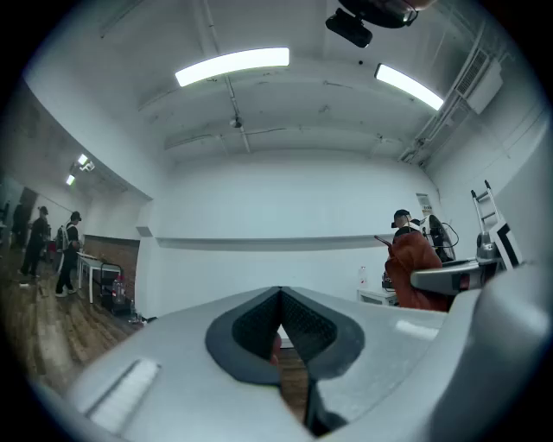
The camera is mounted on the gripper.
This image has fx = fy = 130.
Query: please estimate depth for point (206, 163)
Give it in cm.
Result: About 202.4 cm.
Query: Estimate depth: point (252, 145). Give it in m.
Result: About 1.980 m.
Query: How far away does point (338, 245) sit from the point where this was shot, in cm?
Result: About 163.2 cm.
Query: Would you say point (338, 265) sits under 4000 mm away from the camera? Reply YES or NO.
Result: YES.
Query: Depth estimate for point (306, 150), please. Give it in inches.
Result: About 80.4 in.
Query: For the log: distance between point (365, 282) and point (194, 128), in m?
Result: About 3.474 m.
